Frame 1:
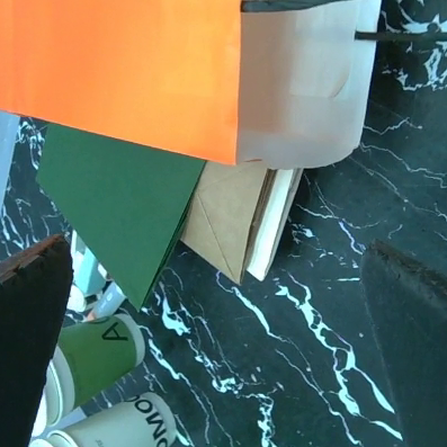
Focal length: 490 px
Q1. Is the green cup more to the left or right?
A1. left

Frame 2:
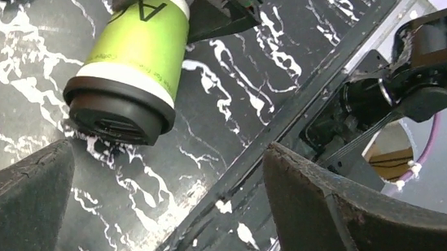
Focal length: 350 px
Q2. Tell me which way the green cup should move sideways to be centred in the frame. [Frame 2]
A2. right

